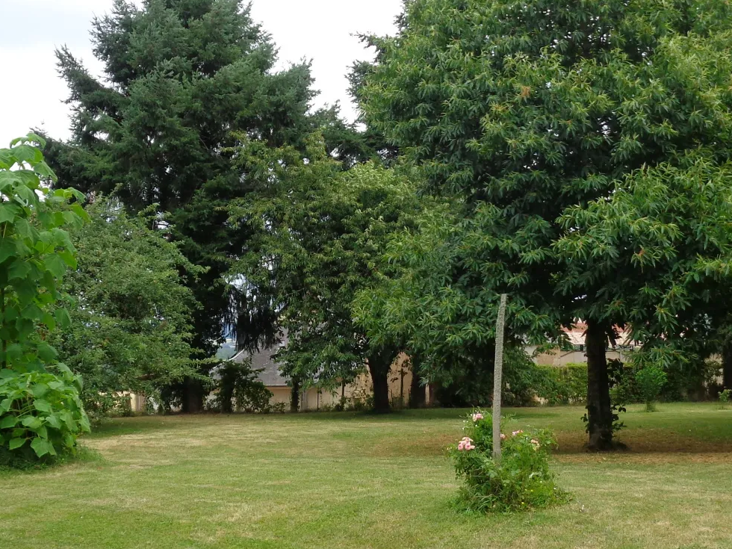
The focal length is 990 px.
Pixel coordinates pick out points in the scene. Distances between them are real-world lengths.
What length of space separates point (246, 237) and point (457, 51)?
1765cm

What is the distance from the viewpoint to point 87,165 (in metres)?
30.9

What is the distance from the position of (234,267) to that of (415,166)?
1535cm

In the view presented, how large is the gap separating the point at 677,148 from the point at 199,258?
19.5m

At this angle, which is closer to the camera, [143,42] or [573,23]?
[573,23]

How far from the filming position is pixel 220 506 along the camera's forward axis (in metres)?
9.28

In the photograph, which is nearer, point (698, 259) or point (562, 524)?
point (562, 524)

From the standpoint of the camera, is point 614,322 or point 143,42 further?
point 143,42

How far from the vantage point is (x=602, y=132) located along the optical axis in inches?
560

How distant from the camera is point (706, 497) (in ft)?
31.6

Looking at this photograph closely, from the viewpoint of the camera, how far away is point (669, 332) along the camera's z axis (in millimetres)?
13762

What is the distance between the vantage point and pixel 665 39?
14.2 meters

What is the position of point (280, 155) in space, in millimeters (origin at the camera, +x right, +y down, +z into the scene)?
(-2489, -3523, 29310)

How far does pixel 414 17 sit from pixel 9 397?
905 centimetres

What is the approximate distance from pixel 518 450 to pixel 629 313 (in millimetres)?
5604

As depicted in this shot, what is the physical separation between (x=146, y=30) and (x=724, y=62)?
21669 mm

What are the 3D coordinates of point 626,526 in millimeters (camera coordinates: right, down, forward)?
(2154, 2074, 8077)

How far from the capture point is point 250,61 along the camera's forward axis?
31264 millimetres

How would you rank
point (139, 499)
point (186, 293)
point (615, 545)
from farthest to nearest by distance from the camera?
point (186, 293) > point (139, 499) > point (615, 545)

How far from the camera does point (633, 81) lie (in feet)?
45.0

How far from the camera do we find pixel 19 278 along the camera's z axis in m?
11.6

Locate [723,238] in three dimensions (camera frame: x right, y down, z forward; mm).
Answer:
(4918, -494, 13247)

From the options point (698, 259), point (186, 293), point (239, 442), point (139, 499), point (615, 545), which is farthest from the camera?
point (186, 293)
